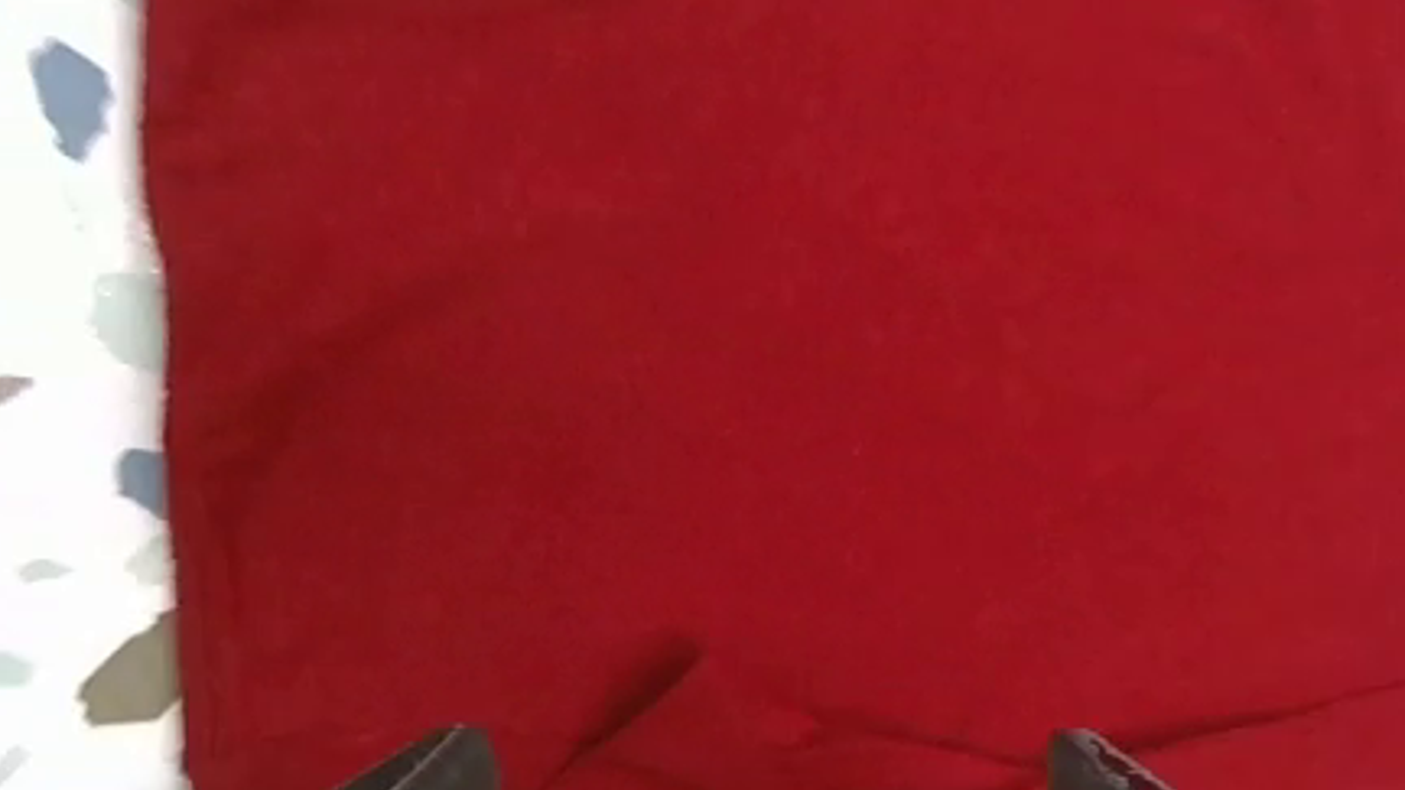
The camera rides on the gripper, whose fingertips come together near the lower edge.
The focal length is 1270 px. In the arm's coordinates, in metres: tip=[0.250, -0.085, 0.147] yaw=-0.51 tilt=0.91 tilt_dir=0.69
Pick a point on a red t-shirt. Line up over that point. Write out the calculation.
Red t-shirt: pixel (944, 307)
Where the gripper would land: (514, 648)
Gap right in the picture ~ 0.107 m
Gap up in the picture ~ 0.082 m
Picture right, in the arm's axes = (cos(yaw), sin(yaw)) = (cos(-0.51), sin(-0.51)) = (0.873, -0.488)
Picture up, in the arm's axes = (-sin(yaw), cos(yaw)) = (0.488, 0.873)
Move = gap right * picture right + gap up * picture up = 0.107 * (0.873, -0.488) + 0.082 * (0.488, 0.873) = (0.133, 0.019) m
Goal = tip + move = (0.250, -0.085) + (0.133, 0.019) = (0.383, -0.066) m
Length of the move = sqrt(0.133**2 + 0.019**2) = 0.134 m
Already lined up (within 0.02 m)? 0.134 >= 0.02, so no
